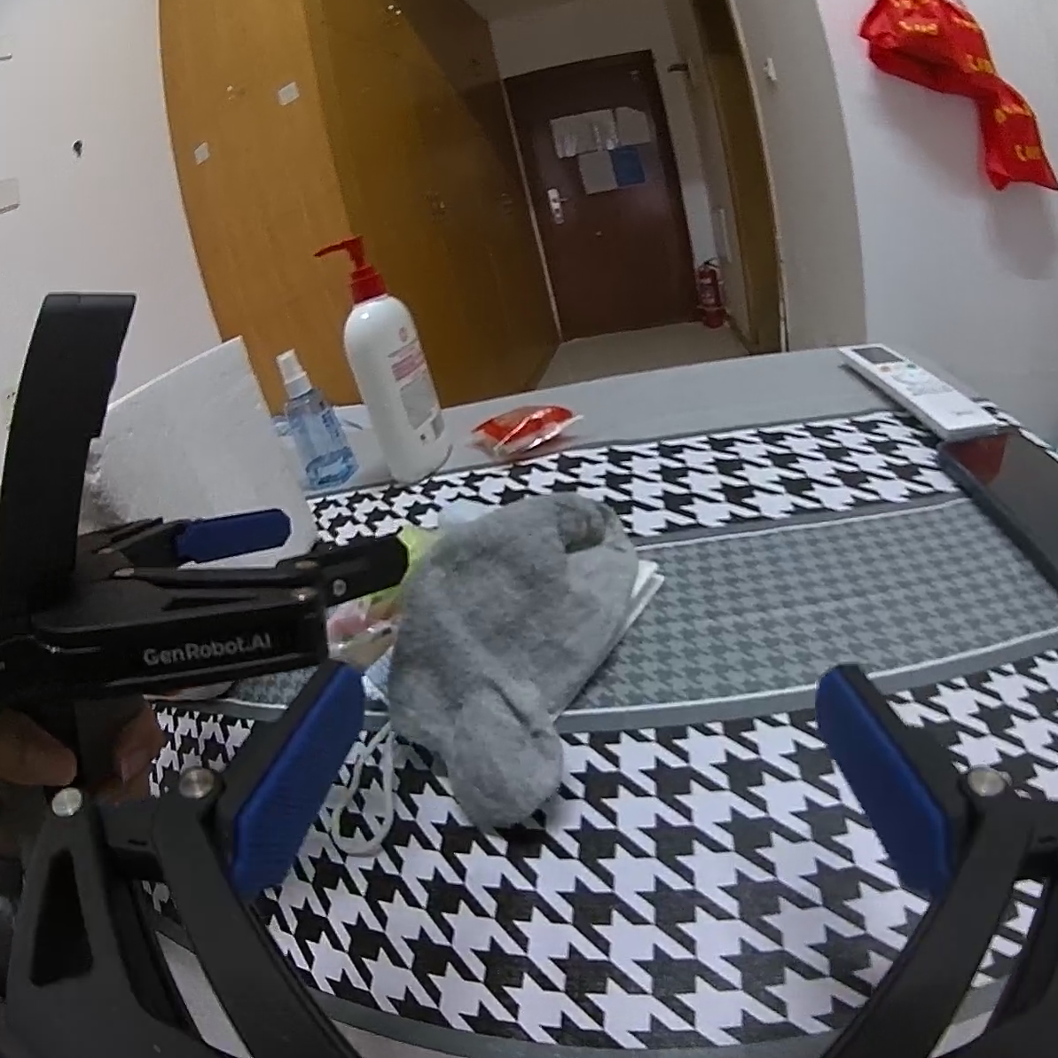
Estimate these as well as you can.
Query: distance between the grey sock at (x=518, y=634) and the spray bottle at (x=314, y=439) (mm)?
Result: It's about 344 mm.
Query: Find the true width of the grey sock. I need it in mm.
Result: My estimate is 77 mm.
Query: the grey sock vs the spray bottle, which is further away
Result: I'd go with the spray bottle.
